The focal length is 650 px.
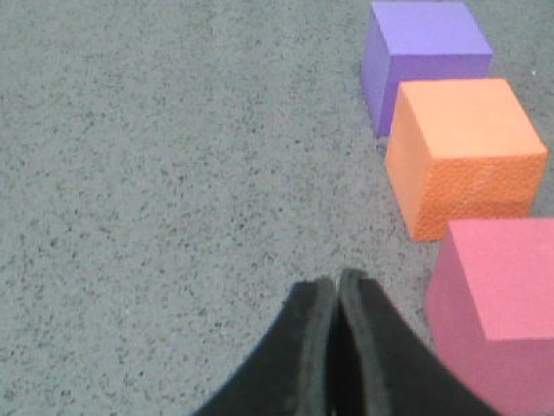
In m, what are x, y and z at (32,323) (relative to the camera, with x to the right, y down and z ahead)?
(-0.106, 0.050, 0.302)

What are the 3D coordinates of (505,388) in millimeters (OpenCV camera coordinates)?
(89, 70, 254)

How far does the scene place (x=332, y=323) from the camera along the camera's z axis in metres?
0.107

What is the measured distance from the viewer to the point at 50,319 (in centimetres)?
30.4

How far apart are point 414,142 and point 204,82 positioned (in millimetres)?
168

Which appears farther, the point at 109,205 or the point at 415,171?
the point at 109,205

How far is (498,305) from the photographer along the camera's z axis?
23.9 cm

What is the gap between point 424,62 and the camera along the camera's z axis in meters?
0.363

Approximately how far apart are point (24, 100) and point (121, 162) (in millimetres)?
85

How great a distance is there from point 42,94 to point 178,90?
0.268ft

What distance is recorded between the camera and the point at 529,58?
0.467m

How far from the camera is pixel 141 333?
298 millimetres

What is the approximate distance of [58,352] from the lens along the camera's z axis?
292mm

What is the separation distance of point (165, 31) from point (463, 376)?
329 mm

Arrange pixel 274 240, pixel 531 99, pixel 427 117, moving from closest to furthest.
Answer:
pixel 427 117, pixel 274 240, pixel 531 99

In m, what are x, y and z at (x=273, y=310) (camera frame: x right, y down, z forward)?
(-0.001, 0.047, 0.307)

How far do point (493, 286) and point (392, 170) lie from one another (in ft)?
0.428

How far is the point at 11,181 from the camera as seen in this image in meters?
0.364

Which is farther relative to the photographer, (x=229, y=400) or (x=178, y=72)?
(x=178, y=72)

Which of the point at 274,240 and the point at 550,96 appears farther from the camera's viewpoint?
the point at 550,96

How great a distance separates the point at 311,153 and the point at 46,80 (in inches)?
6.97

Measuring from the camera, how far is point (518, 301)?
0.790ft

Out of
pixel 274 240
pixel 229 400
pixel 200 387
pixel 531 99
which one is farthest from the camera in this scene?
pixel 531 99
